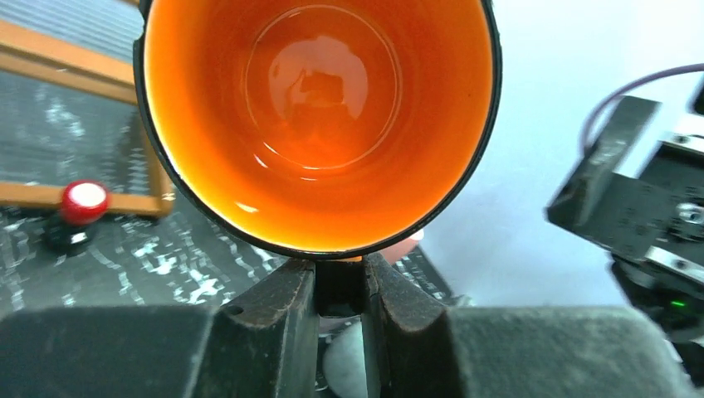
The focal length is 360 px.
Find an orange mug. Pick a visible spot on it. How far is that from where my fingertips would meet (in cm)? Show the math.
Where the fingertips would meet: pixel (339, 245), depth ≈ 14.9 cm
Orange mug: pixel (319, 103), depth ≈ 13.8 cm
Ahead = object depth - fingertip depth = 13.8 - 14.9 = -1.1 cm
Right of the fingertips ≈ -0.8 cm
Down from the fingertips ≈ -5.6 cm
Distance = sqrt(ahead^2 + right^2 + down^2) = sqrt((-1.1)^2 + (-0.8)^2 + (-5.6)^2) = 5.8 cm
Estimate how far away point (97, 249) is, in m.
0.357
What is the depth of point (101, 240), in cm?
36.4
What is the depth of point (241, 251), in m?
0.475
